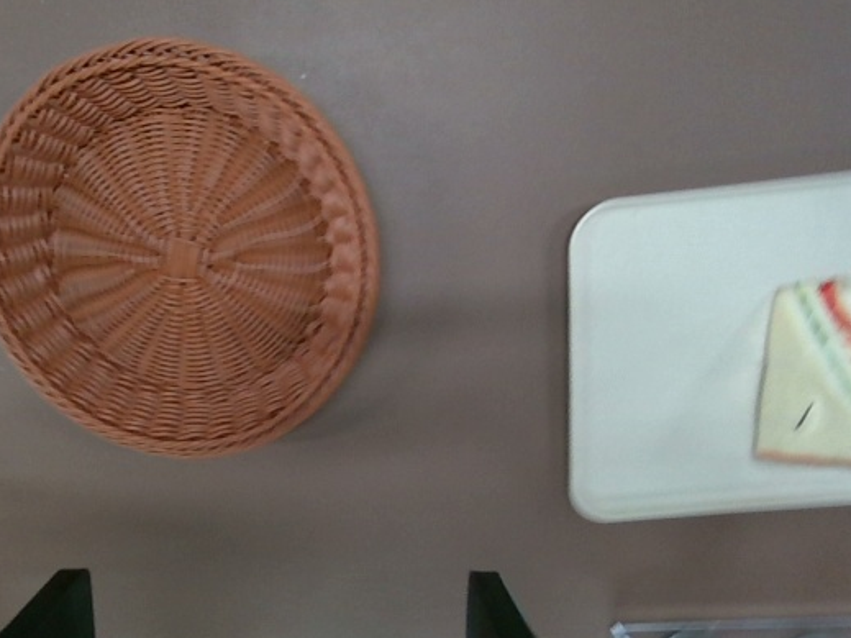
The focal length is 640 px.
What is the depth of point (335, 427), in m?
0.540
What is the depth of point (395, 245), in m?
0.492
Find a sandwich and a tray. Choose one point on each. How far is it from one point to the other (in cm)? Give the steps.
Sandwich: at (807, 376), depth ≈ 49.3 cm
Tray: at (656, 351), depth ≈ 50.5 cm
Gap across the image ≈ 11.4 cm
Depth gap = 50.5 − 49.3 = 1.2 cm
Total distance = √(gap across the image² + depth gap²) = √(11.4² + 1.2²) = 11.5 cm
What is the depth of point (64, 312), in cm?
50.6
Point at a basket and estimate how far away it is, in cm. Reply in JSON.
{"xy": [177, 243], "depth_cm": 48.2}
